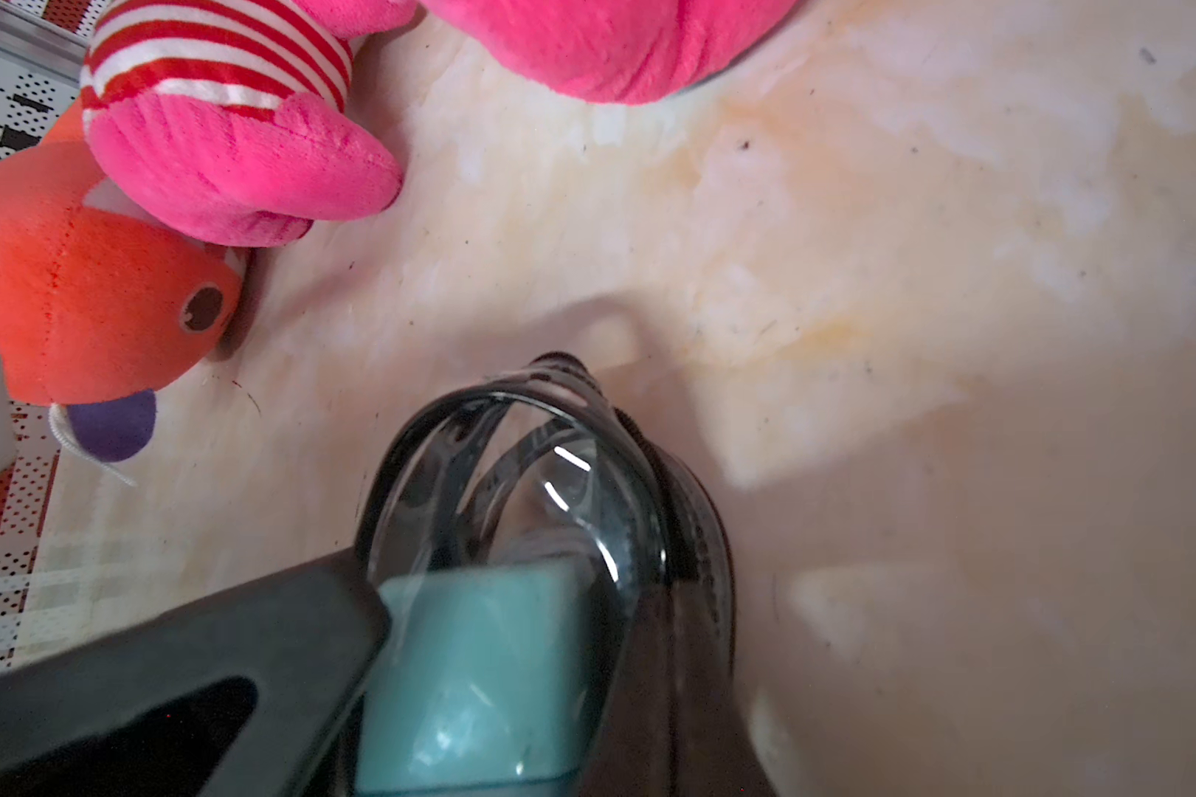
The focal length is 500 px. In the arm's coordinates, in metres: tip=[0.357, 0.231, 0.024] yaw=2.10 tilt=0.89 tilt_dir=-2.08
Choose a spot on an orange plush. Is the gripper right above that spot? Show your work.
Orange plush: at (102, 300)
Going straight down, the gripper lands at: (703, 616)
Gap right in the image ≈ -0.237 m
Gap up in the image ≈ 0.091 m
Image right, in the arm's axes = (cos(yaw), sin(yaw)) = (cos(2.10), sin(2.10)) = (-0.505, 0.863)
Image up, in the arm's axes = (-sin(yaw), cos(yaw)) = (-0.863, -0.505)
Move = gap right × image right + gap up × image up = -0.237 × (-0.505, 0.863) + 0.091 × (-0.863, -0.505) = (0.041, -0.250) m
Goal = tip + move = (0.357, 0.231) + (0.041, -0.250) = (0.398, -0.019) m
Length of the move = √(0.041² + (-0.250)²) = 0.253 m
Lined up (within 0.02 m)? 0.253 ≥ 0.02, so no
